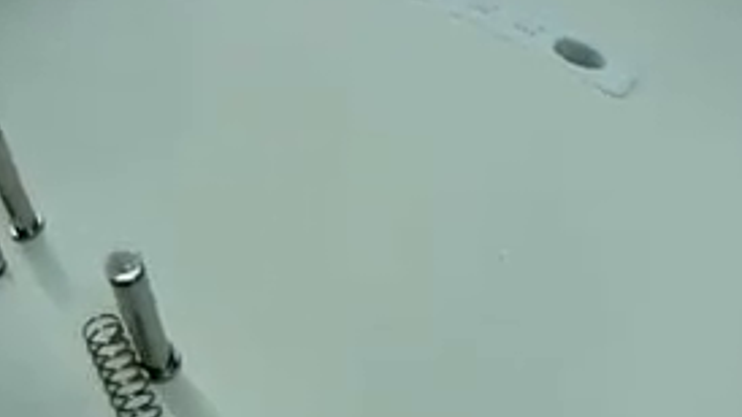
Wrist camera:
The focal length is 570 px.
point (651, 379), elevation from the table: 0 centimetres.
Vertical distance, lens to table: 18 centimetres.
